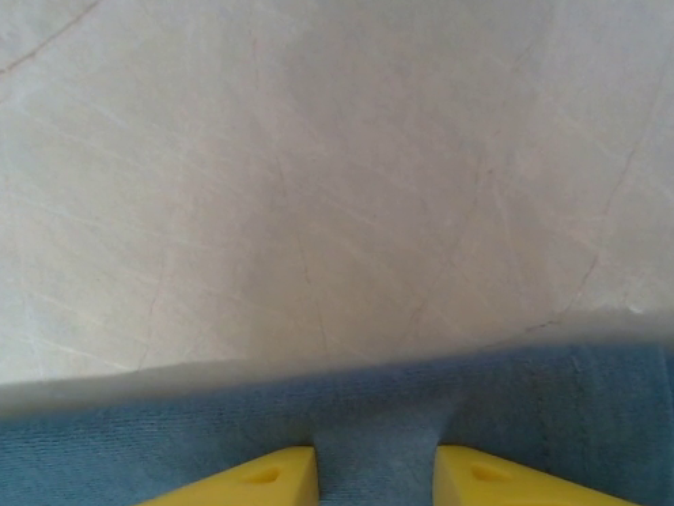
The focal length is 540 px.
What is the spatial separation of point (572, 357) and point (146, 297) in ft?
0.221

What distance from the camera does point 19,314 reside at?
0.302 feet

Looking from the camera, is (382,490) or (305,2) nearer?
(305,2)

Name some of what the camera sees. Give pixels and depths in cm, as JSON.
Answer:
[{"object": "t-shirt", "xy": [143, 461], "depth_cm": 9.2}]

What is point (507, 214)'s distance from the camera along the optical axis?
0.074m

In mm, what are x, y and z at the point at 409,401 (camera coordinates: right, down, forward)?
(12, 24, 84)

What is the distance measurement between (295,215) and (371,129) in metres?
0.017

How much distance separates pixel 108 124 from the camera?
0.255 ft

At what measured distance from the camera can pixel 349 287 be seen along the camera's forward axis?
8.1 centimetres

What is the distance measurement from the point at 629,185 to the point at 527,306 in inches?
0.87

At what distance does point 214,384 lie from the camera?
0.092m

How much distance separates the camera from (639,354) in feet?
0.251

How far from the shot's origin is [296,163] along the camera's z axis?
7.6cm

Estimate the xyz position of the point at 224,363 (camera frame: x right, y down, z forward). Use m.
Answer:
(-0.019, 0.019, 0.090)

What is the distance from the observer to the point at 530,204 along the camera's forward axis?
2.88 inches

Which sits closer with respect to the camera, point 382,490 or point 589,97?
point 589,97

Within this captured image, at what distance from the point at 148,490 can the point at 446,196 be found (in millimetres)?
72
